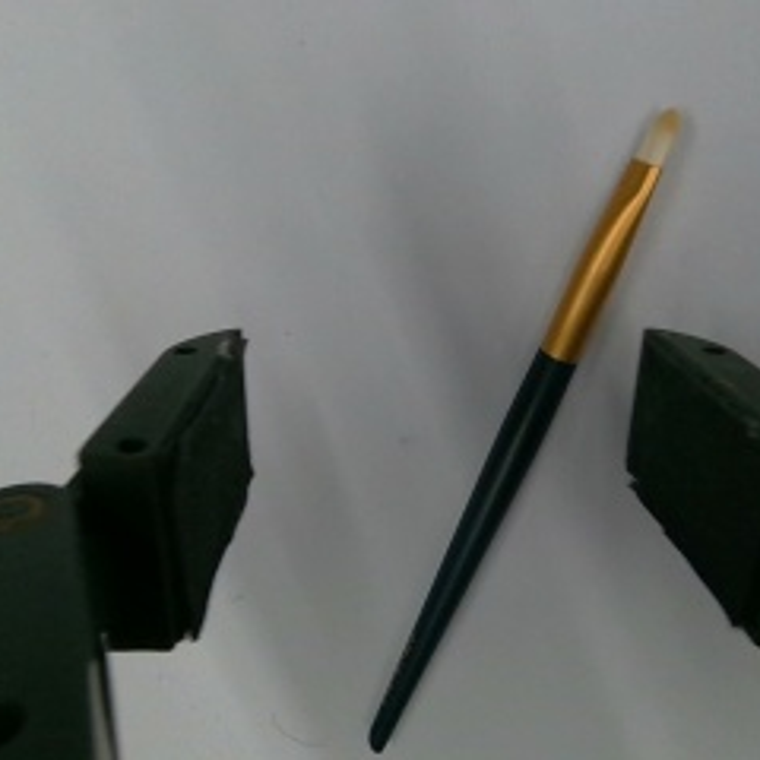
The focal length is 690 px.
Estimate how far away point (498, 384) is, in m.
0.13
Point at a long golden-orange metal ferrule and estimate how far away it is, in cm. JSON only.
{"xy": [600, 267], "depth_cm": 11.6}
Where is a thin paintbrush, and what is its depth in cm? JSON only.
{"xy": [543, 387], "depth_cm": 12.7}
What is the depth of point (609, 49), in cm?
10.9
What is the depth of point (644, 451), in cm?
10.0
